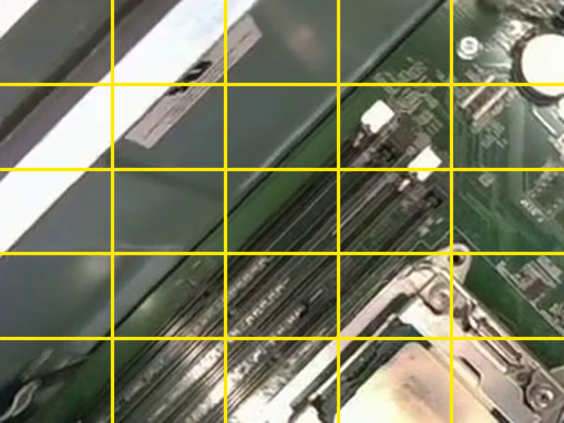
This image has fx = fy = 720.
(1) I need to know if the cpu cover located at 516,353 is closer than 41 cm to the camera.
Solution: Yes.
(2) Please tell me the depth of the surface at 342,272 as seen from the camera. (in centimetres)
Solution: 23.3 cm.
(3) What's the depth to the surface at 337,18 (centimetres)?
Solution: 16.7 cm.
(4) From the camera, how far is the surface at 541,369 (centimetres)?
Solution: 22.1 cm.
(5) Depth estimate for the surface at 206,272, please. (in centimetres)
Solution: 23.9 cm.
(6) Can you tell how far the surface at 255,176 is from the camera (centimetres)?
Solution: 23.3 cm.
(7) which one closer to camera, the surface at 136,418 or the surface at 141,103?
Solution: The surface at 141,103.
